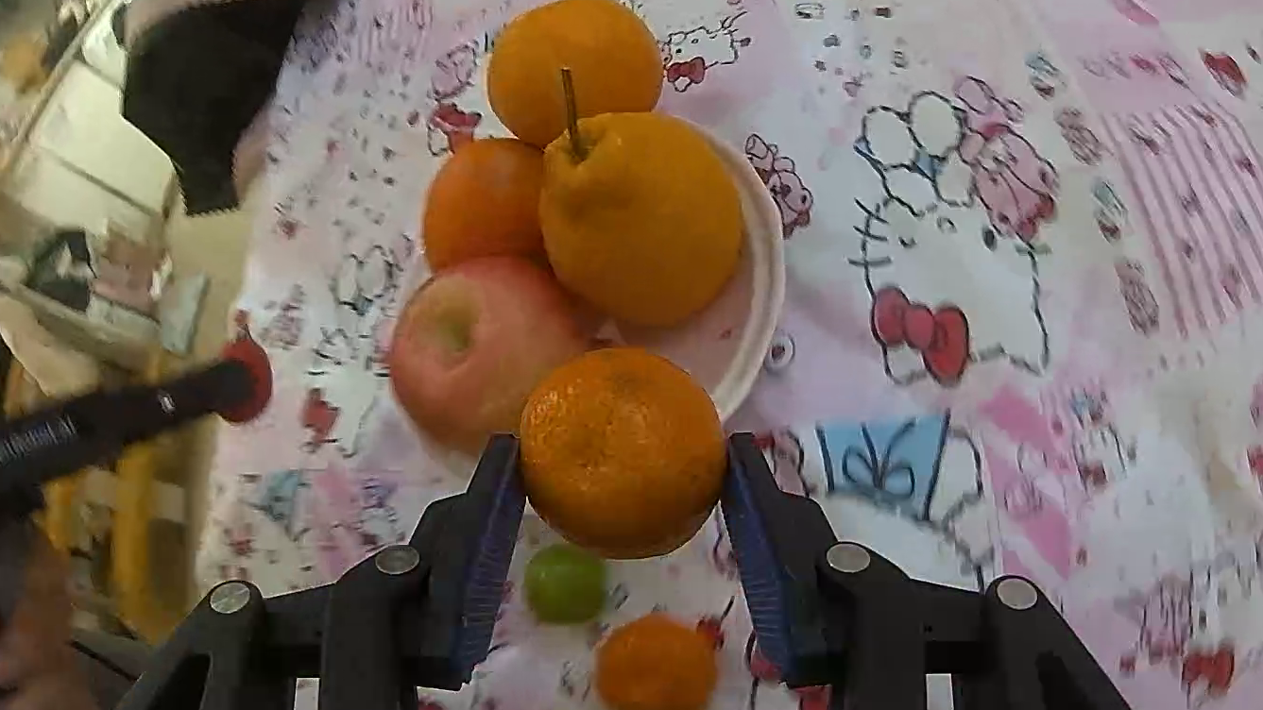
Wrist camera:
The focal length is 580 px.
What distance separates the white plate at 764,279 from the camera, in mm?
Estimated at 223 mm.
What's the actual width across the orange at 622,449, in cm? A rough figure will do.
Just about 4 cm.
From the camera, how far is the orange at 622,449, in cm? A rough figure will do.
Approximately 10 cm.
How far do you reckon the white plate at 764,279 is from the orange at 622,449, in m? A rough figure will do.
Approximately 0.14 m.
